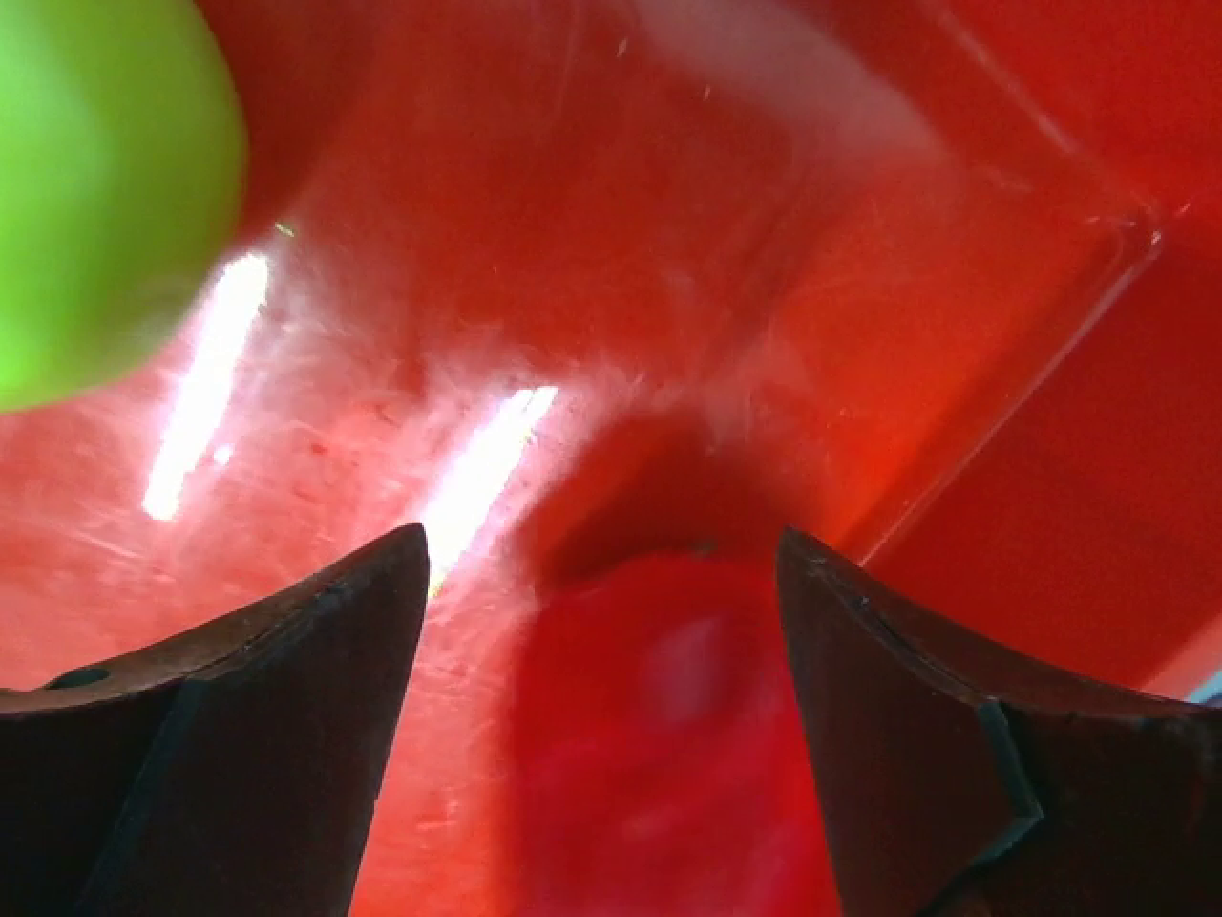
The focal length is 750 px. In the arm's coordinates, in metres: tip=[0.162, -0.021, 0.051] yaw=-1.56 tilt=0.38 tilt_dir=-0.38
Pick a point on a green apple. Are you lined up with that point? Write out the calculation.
Green apple: pixel (121, 115)
Spot straight below the gripper: (580, 449)
Gap right in the picture ~ -0.057 m
Gap up in the picture ~ 0.082 m
Picture right, in the arm's axes = (cos(yaw), sin(yaw)) = (cos(-1.56), sin(-1.56)) = (0.011, -1.000)
Picture up, in the arm's axes = (-sin(yaw), cos(yaw)) = (1.000, 0.011)
Move = gap right * picture right + gap up * picture up = -0.057 * (0.011, -1.000) + 0.082 * (1.000, 0.011) = (0.081, 0.058) m
Goal = tip + move = (0.162, -0.021) + (0.081, 0.058) = (0.243, 0.037) m
Distance to move = sqrt(0.081**2 + 0.058**2) = 0.100 m
Lined up (within 0.02 m)? 0.100 >= 0.02, so no
